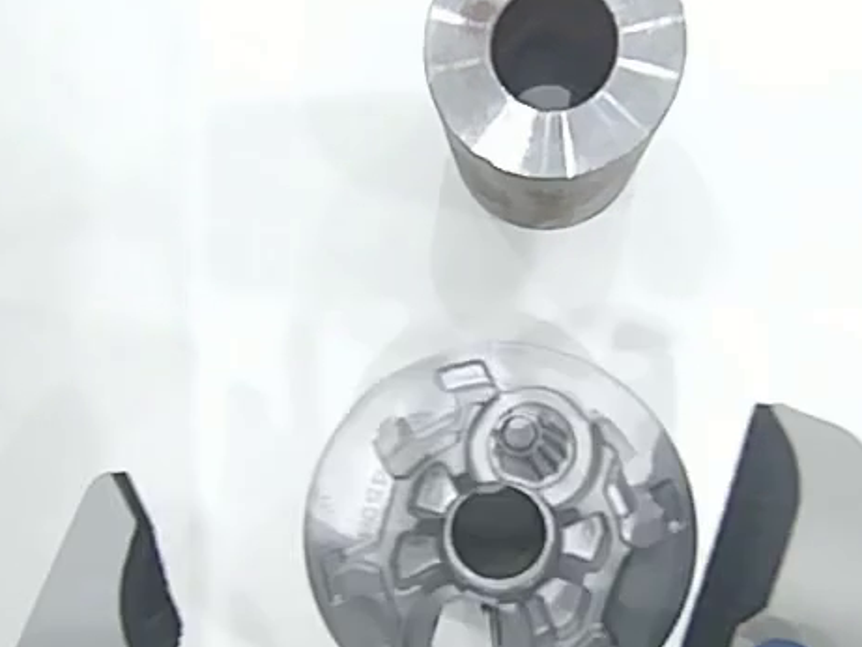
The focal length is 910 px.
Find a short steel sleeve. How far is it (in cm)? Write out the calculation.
Position in the image: (560, 66)
Edge pixels: (430, 8), (661, 123)
Size in the image = √((661 - 430)² + (123 - 8)²) = 258 px
Real size ≈ 3.7 cm
Distance = focal length × real size / size in the image = 910 × 3.7 / 258 = 13.1 cm
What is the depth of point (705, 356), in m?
0.181
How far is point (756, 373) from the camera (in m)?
0.180
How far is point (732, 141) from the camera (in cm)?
17.6
